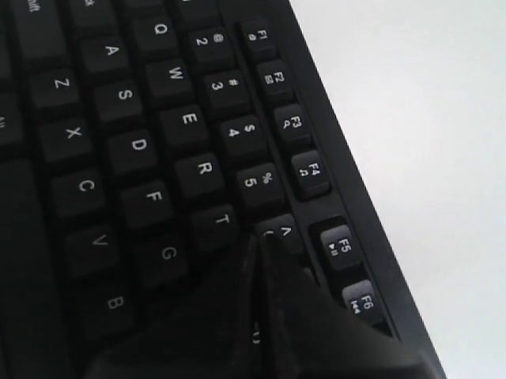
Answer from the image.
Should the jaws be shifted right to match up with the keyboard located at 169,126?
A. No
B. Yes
A
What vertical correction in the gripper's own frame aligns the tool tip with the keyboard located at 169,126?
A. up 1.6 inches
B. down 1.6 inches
A
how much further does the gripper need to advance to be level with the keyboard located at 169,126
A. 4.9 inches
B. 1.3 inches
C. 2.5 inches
B
